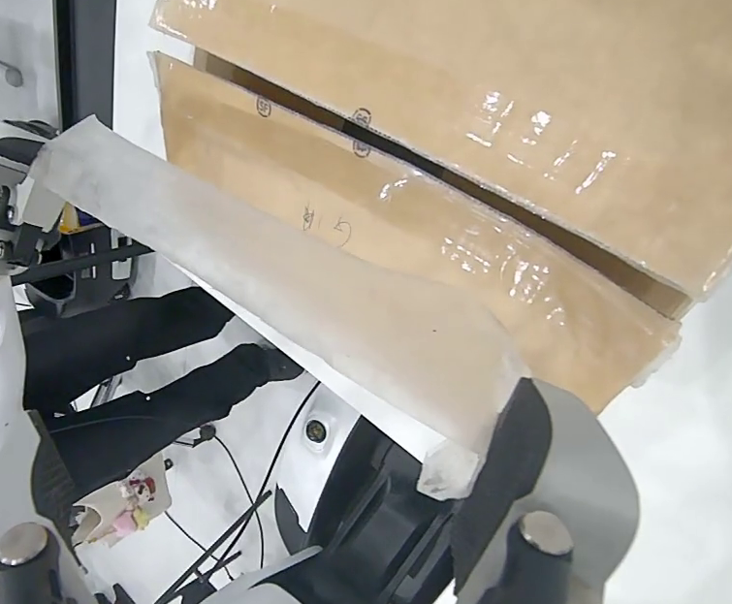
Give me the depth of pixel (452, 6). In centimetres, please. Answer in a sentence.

In this image, the depth of pixel (452, 6) is roughly 20.3 cm.

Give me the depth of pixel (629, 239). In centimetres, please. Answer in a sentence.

In this image, the depth of pixel (629, 239) is roughly 17.9 cm.

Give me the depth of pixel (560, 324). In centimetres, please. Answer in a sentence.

In this image, the depth of pixel (560, 324) is roughly 21.4 cm.

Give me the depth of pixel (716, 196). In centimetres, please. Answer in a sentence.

In this image, the depth of pixel (716, 196) is roughly 16.8 cm.

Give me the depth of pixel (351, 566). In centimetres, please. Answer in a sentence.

In this image, the depth of pixel (351, 566) is roughly 84.2 cm.

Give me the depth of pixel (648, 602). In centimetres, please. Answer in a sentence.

In this image, the depth of pixel (648, 602) is roughly 40.2 cm.

